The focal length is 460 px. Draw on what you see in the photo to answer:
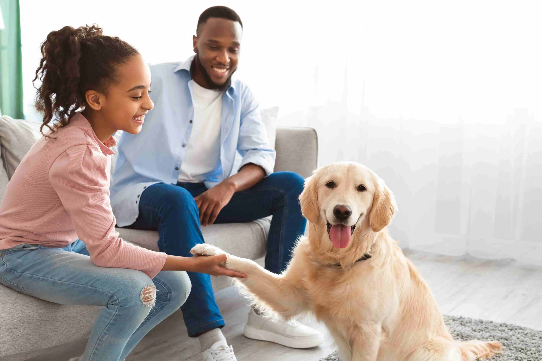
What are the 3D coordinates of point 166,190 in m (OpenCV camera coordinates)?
(-0.42, 0.04, 1.84)

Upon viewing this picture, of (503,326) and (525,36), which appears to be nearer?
(503,326)

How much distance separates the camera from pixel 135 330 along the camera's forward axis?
140 cm

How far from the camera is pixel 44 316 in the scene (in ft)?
4.48

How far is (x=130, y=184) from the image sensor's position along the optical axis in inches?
82.3

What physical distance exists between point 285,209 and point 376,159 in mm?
1889

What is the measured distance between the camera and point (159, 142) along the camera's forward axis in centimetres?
216

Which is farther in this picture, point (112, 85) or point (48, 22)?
point (48, 22)

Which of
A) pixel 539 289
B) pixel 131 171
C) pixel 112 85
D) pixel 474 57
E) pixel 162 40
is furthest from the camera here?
pixel 162 40

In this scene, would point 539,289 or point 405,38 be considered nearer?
point 539,289

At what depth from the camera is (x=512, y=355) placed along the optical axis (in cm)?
195

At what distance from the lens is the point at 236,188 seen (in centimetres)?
212

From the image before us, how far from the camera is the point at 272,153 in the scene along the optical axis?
2369 millimetres

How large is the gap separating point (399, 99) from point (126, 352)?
289 cm

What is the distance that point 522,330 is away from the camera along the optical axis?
2.20 metres

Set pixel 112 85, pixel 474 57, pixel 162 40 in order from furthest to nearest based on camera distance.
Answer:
pixel 162 40 > pixel 474 57 > pixel 112 85

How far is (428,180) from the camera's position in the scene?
3.67m

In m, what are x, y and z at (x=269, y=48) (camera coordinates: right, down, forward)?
(-0.01, -1.18, 4.13)

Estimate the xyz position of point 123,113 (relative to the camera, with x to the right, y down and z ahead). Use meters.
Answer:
(-0.44, -0.20, 1.38)

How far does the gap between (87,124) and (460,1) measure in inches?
119

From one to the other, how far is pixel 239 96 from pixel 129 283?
1334 millimetres

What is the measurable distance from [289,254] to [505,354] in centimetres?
101

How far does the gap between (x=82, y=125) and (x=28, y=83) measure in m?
2.49
